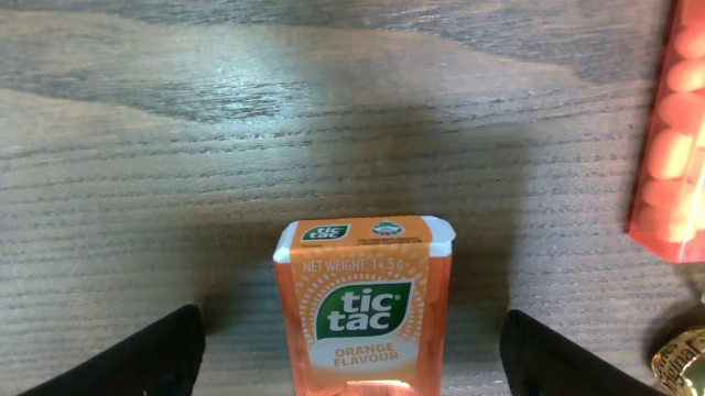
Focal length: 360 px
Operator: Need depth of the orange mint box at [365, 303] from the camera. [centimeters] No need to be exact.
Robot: About 8 cm from the camera.
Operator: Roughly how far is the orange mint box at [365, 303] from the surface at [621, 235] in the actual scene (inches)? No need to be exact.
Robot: Estimated: 3 in.
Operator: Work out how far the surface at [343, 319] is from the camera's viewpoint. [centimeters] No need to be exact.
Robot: I'd estimate 8 cm.
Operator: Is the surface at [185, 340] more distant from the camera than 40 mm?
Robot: Yes.
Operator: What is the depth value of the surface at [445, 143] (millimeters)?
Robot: Close to 83 mm.
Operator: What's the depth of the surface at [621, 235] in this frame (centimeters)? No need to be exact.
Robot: Roughly 9 cm.
